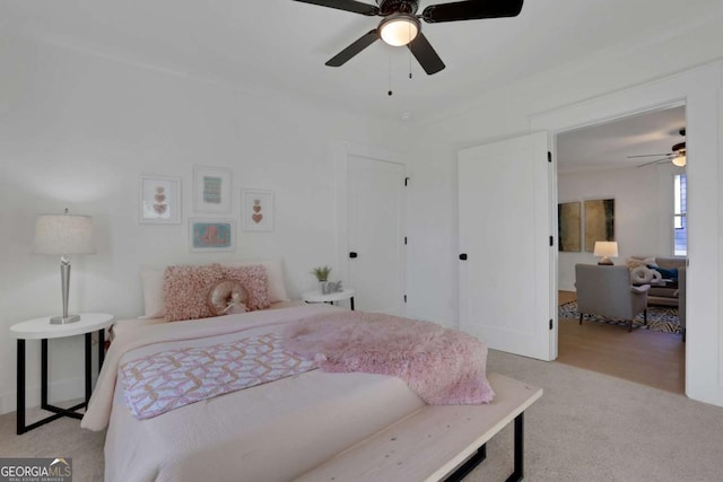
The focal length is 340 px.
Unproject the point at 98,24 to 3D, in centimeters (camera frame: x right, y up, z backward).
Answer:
(-174, 144, -228)

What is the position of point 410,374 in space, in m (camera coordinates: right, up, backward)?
(0.21, -0.58, -1.50)

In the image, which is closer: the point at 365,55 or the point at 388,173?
the point at 365,55

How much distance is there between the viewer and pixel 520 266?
3307 millimetres

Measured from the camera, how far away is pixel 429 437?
129 cm

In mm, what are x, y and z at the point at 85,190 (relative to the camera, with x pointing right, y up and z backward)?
(-2018, 372, -2512)

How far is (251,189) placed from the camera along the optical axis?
325 centimetres

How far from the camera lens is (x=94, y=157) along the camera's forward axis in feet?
8.34

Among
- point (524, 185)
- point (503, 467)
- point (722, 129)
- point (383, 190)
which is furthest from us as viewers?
point (383, 190)

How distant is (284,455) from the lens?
1.08 meters

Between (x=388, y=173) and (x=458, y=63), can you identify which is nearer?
(x=458, y=63)

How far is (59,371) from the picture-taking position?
245 cm

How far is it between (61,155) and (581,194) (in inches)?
320

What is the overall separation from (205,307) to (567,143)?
205 inches

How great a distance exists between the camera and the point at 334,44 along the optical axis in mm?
2566

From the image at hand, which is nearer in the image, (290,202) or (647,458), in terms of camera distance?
(647,458)

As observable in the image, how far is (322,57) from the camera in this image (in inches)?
108

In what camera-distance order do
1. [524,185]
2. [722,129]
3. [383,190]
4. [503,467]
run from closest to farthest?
[503,467]
[722,129]
[524,185]
[383,190]

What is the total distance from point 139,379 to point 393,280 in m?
3.23

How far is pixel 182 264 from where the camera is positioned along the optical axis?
288 cm

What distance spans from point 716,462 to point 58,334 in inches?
144

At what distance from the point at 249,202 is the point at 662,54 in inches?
137

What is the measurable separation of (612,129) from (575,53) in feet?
7.00
